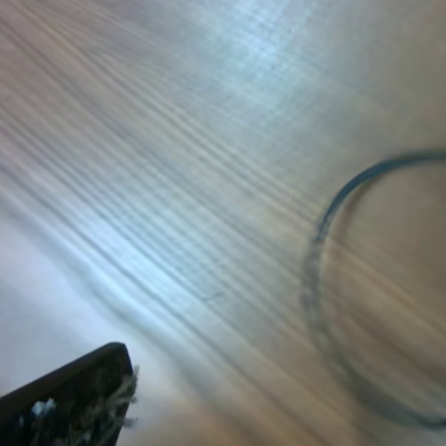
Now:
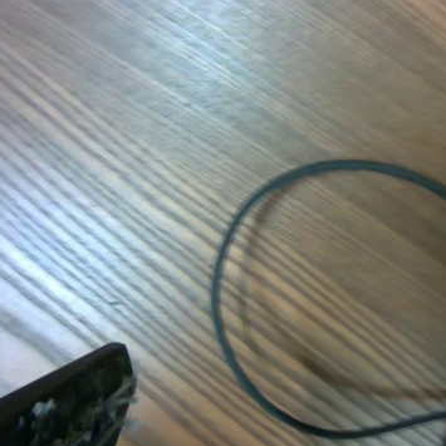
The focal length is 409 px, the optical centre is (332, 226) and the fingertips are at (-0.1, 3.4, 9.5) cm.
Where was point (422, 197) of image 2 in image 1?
out of view
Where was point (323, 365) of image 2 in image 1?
[419, 355]
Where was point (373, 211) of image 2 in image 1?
out of view
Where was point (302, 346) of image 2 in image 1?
[398, 336]
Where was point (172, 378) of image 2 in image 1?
[272, 367]
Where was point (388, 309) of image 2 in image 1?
out of view
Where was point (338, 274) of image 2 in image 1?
[431, 262]
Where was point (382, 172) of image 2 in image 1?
out of view
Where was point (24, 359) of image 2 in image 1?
[139, 348]
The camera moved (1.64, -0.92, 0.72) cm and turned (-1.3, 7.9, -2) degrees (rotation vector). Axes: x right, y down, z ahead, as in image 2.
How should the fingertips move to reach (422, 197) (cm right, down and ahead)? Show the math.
In image 1: out of view, so can't triangulate
Depth by eye ≈ 19.6 cm
Right of the camera = (x - centre x) × depth / focal length = (422 - 332) × 19.6 / 409 = 4.3 cm
Down from the camera = (y - centre y) × depth / focal length = (197 - 226) × 19.6 / 409 = -1.4 cm
From the fingertips = (right, down, depth) - fingertips = (4.3, -1.4, 19.6) - (-0.1, 3.4, 9.5) = (4.4, -4.8, 10.1) cm
Would the fingertips close on that exact spot? no
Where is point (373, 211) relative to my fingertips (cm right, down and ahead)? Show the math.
In image 1: out of view, so can't triangulate
Depth by eye ≈ 19.8 cm
Right of the camera = (x - centre x) × depth / focal length = (373 - 332) × 19.8 / 409 = 2.0 cm
Down from the camera = (y - centre y) × depth / focal length = (211 - 226) × 19.8 / 409 = -0.7 cm
From the fingertips = (right, down, depth) - fingertips = (2.0, -0.7, 19.8) - (-0.1, 3.4, 9.5) = (2.1, -4.1, 10.3) cm
Would the fingertips close on that exact spot? no
